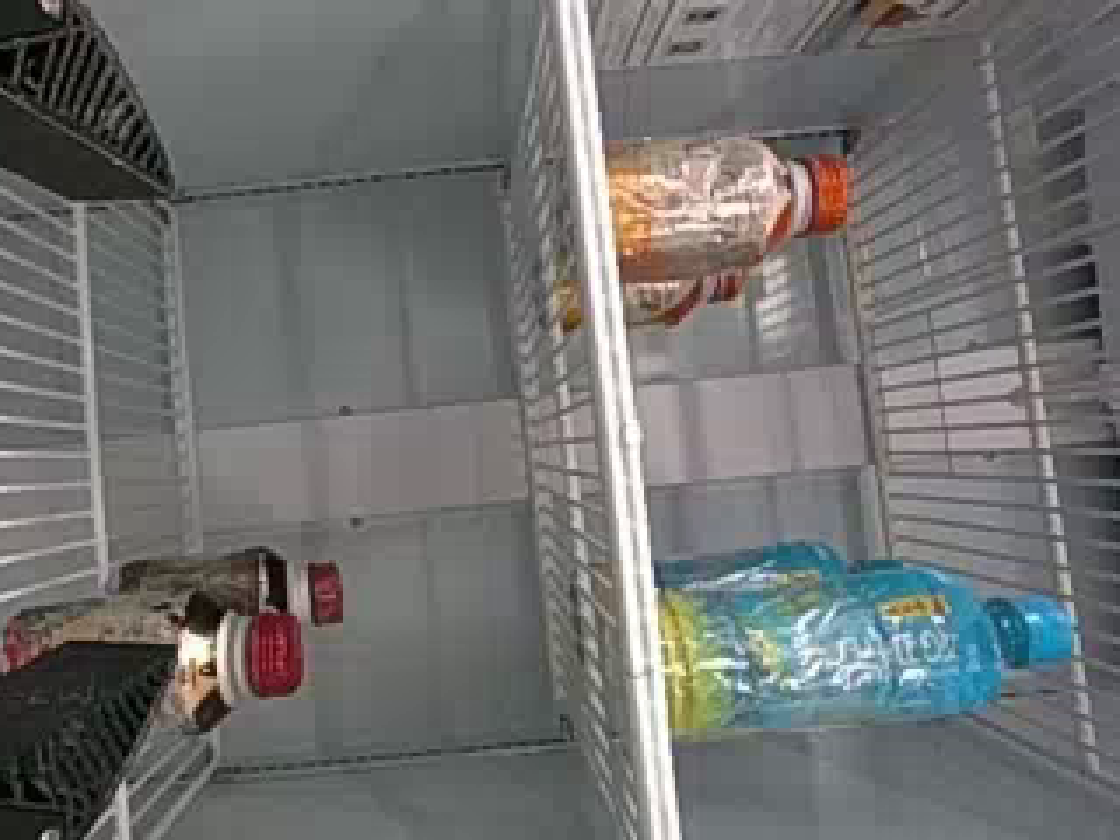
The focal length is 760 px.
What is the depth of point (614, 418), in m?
0.289
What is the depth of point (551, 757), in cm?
58.4
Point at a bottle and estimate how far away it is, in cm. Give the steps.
Pixel: (855, 649)
Edges: (862, 576), (874, 719)
Apparent span = sqrt((874 - 862)^2 + (719 - 576)^2) = 144 px
Physical span: about 6.3 cm
Distance from the camera = focal length * physical span / apparent span = 760 * 6.3 / 144 = 33.2 cm
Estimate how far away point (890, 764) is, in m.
0.508
